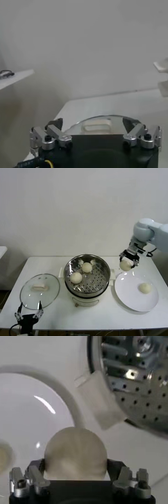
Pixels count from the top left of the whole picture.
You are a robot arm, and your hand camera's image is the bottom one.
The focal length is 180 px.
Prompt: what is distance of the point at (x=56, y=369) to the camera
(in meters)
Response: Roughly 0.447 meters.

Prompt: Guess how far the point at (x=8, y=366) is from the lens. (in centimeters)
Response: Approximately 42.5 centimeters.

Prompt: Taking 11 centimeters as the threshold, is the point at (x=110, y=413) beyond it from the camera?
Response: yes

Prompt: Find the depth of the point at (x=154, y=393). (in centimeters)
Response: Maybe 34.9 centimeters.

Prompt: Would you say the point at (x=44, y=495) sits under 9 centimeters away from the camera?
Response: no

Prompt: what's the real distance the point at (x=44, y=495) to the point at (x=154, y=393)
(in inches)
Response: Roughly 11.1 inches.

